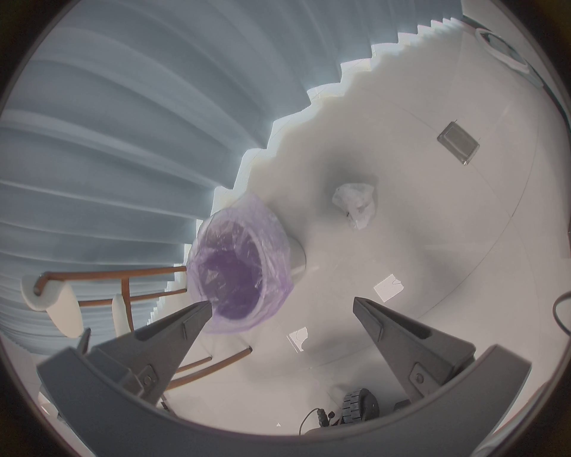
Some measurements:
From where the picture was taken, the point at (209, 258) is about 12.4 in away.
In camera coordinates, the point at (403, 257) has a depth of 12.9 in.
The camera is separated from the point at (366, 113) by 15.5 in.
Relative to the point at (309, 278), the point at (234, 189) is further back by 7.6 in.
Out of the point at (377, 143) and the point at (294, 343), closest to the camera is the point at (377, 143).
